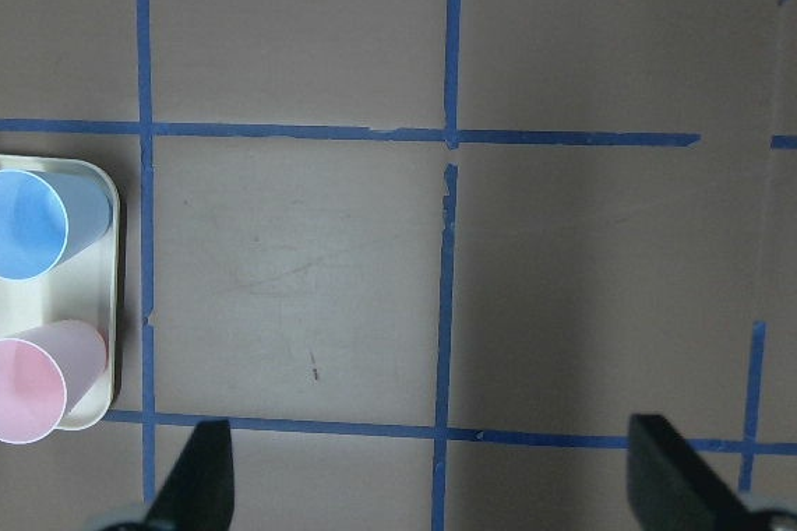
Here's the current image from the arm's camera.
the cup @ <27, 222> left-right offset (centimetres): 28 left
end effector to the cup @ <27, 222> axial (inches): 13
